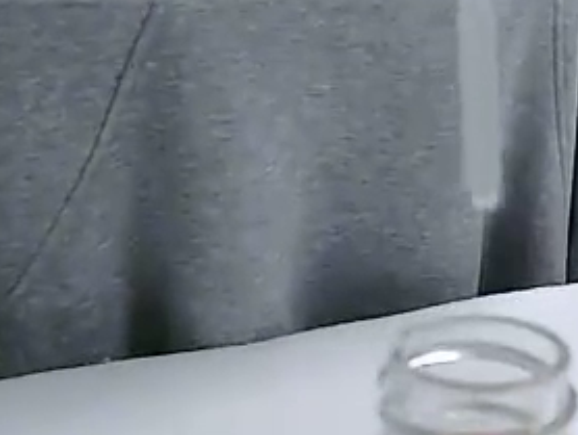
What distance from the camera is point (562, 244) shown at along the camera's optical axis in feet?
1.90

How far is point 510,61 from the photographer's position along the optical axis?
527 mm

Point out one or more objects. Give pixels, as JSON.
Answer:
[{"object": "clear bottle", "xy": [475, 411]}]

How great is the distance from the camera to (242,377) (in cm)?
50.0

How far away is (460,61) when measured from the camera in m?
0.51

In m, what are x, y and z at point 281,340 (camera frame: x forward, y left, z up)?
(0.534, 0.005, -0.069)

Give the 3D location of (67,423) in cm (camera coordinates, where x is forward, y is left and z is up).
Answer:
(47.5, 10.7, -10.1)

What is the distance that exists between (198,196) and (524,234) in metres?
0.21

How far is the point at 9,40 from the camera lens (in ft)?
1.49

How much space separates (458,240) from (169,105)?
18.3 centimetres

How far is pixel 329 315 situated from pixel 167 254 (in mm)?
104

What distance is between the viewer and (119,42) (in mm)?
460

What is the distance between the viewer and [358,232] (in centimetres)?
52.9

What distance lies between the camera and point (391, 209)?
0.53 metres

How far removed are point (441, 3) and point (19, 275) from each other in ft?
0.83
